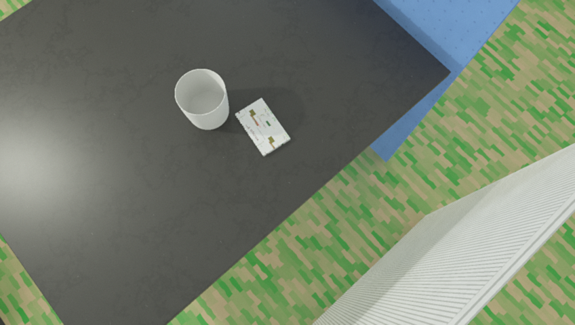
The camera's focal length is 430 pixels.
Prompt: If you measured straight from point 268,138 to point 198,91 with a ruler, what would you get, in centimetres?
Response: 21 cm

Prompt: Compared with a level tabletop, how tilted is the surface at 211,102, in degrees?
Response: 0 deg

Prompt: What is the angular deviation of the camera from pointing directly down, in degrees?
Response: 16 deg

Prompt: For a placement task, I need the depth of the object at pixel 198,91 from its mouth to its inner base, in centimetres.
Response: 10 cm

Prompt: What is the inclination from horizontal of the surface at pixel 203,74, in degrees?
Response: 88 deg

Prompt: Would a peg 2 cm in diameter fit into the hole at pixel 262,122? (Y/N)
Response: Y

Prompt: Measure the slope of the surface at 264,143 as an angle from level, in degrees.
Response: 0 deg

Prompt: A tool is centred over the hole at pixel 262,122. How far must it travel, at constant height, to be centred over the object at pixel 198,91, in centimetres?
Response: 14 cm

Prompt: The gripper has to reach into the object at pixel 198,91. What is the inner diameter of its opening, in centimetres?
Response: 11 cm

